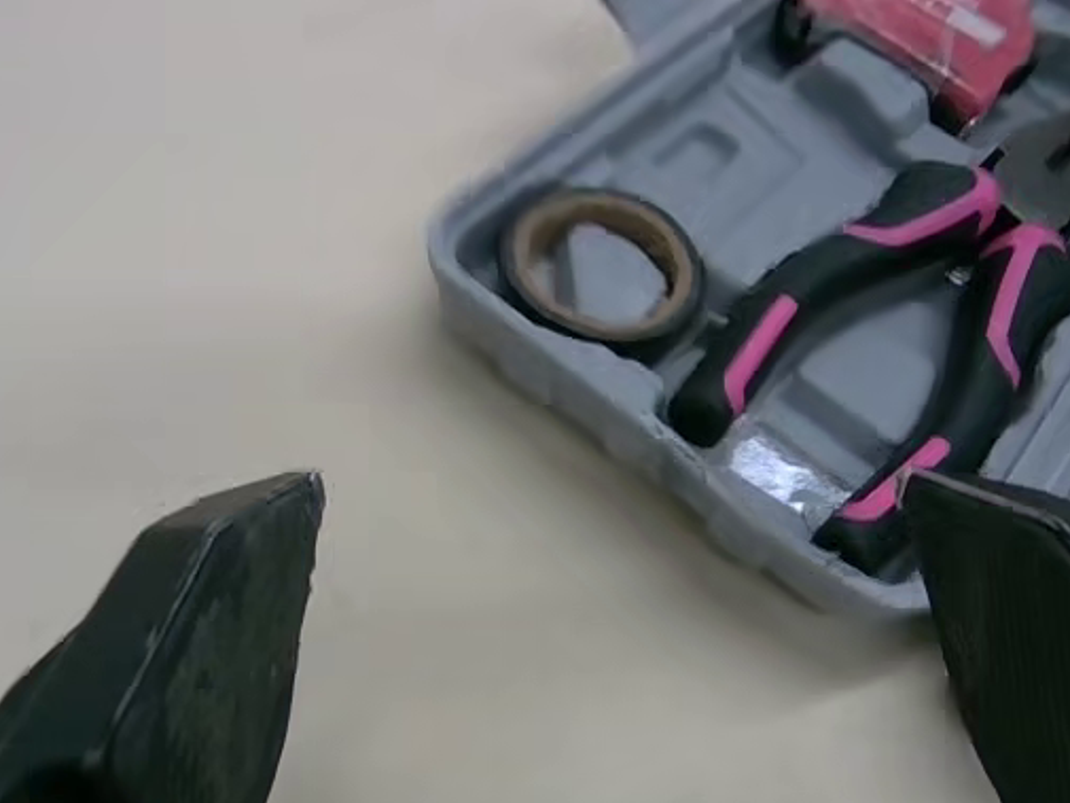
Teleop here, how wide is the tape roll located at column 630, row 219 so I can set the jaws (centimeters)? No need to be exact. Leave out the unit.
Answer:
4
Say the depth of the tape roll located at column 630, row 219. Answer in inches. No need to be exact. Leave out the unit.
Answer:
7
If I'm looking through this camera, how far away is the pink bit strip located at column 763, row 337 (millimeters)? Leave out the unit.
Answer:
171
